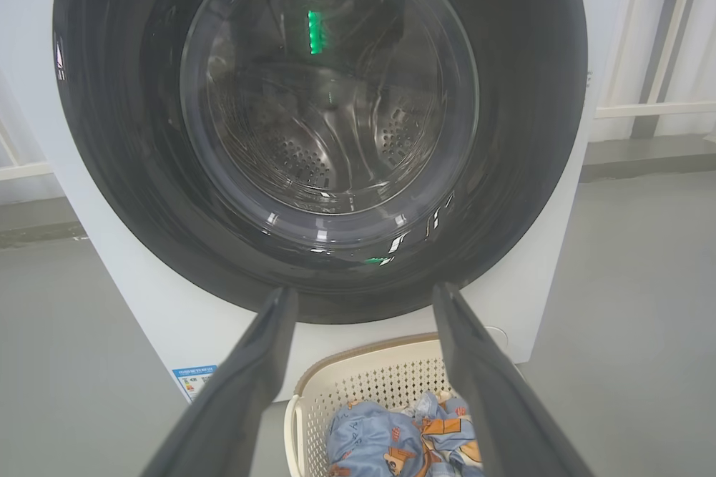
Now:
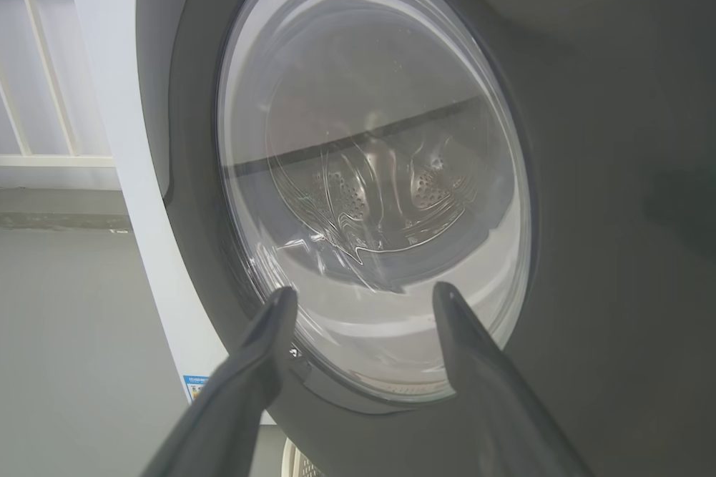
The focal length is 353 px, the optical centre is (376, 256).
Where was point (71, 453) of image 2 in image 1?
[75, 465]
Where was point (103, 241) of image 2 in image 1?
[65, 251]
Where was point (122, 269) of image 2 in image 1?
[93, 276]
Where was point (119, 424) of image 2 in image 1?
[119, 429]
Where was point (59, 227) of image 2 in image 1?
[18, 243]
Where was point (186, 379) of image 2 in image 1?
[176, 373]
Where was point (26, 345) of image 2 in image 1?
[9, 368]
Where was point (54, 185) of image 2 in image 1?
[5, 200]
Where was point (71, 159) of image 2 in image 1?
[16, 169]
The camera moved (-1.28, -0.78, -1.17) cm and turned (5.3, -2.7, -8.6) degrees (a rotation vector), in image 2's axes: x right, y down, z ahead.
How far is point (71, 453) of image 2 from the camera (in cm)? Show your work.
Same point in image 1: (75, 465)
Lens distortion: too large to triangulate
Estimated depth ≈ 54.2 cm
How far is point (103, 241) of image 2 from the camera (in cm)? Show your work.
Same point in image 1: (65, 251)
Lens distortion: too large to triangulate
Estimated depth ≈ 119.6 cm
